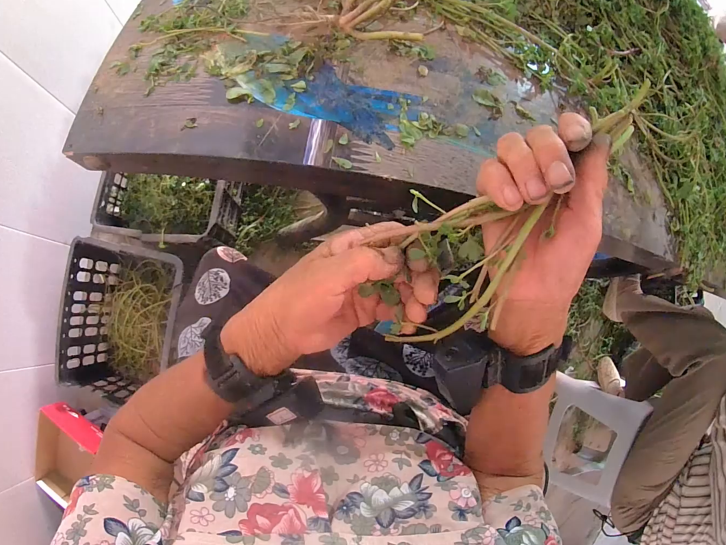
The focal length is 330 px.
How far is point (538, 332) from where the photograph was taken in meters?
0.19

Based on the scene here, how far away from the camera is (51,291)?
0.59m

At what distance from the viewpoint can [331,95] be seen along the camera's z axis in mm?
217

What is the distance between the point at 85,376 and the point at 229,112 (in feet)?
3.16

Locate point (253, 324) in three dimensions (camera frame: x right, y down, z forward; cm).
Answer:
(-7.3, 3.5, 21.4)

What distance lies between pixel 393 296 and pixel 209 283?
34.0 cm

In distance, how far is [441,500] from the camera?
0.19m

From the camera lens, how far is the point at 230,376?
215 mm

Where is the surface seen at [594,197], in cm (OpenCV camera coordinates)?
(12.7, -3.8, 14.4)

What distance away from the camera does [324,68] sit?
0.717ft

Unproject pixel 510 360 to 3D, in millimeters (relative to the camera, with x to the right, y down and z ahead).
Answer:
(104, 60, 209)

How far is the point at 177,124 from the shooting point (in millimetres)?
202

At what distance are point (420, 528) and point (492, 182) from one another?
21.7 cm

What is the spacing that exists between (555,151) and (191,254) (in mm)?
789

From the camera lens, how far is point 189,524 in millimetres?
142

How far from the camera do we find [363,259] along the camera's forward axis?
0.657 ft

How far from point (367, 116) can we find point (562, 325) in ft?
0.65

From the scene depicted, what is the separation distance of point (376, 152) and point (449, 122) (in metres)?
0.06
